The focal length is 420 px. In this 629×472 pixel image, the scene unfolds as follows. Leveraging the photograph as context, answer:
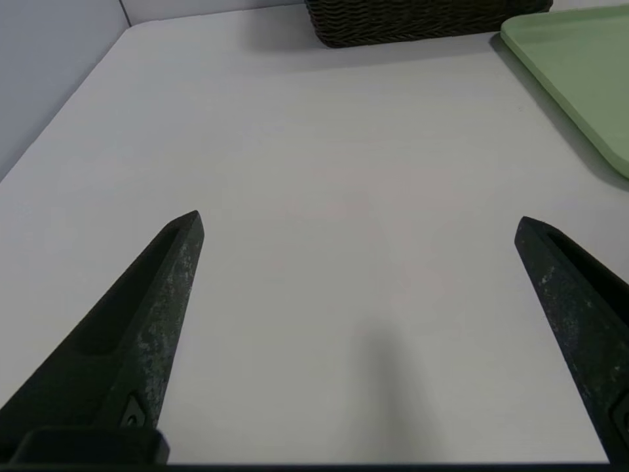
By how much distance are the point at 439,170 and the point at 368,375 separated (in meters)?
0.149

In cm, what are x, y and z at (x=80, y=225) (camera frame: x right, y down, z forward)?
(-15.2, -0.7, 27.6)

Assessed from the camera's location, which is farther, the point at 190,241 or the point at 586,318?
the point at 190,241

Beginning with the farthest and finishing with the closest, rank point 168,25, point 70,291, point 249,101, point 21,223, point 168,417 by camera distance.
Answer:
point 168,25
point 249,101
point 21,223
point 70,291
point 168,417

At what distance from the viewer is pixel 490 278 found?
208mm

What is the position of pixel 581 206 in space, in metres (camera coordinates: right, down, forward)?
(0.152, -0.017, 0.235)

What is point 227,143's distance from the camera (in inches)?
12.91

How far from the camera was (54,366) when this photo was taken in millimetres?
71

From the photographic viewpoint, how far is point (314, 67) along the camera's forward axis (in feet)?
1.335

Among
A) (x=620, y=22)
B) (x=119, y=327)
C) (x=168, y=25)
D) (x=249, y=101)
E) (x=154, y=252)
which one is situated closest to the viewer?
(x=119, y=327)

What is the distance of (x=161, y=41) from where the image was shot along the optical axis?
509mm

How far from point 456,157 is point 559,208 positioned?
7.4 centimetres

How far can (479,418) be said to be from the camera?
162 millimetres

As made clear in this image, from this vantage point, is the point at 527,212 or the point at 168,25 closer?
the point at 527,212

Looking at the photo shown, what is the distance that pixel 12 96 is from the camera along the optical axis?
35.3 centimetres

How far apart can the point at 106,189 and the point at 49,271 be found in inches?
2.96

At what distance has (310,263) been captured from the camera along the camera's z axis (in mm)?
229

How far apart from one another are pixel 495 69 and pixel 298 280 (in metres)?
0.275

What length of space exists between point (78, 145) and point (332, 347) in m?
0.286

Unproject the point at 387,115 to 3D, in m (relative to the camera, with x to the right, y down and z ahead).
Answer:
(0.057, -0.094, 0.329)

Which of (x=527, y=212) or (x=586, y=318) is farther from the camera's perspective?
(x=527, y=212)

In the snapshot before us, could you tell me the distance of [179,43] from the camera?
19.47 inches

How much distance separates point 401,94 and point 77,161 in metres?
0.266
